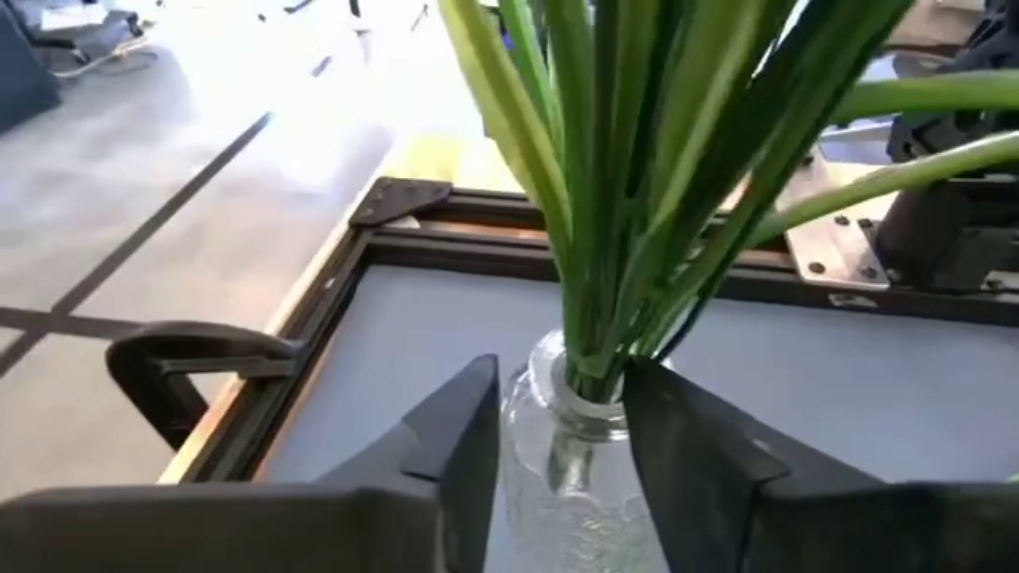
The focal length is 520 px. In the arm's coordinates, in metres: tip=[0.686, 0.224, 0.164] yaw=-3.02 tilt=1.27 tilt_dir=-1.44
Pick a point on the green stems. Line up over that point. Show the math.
Green stems: pixel (637, 175)
Going straight down, the gripper lands at: (562, 381)
Error right in the image ≈ 0.011 m
Error up in the image ≈ -0.004 m
Image right, in the arm's axes = (cos(yaw), sin(yaw)) = (cos(-3.02), sin(-3.02)) = (-0.993, -0.121)
Image up, in the arm's axes = (-sin(yaw), cos(yaw)) = (0.121, -0.993)
Move = error right * image right + error up * image up = 0.011 * (-0.993, -0.121) + (-0.004) * (0.121, -0.993) = (-0.011, 0.003) m
Target = tip + move = (0.686, 0.224) + (-0.011, 0.003) = (0.675, 0.227) m
Distance to move = sqrt((-0.011)^2 + 0.003^2) = 0.011 m
Already lined up (within 0.02 m)? 0.011 < 0.02, so yes
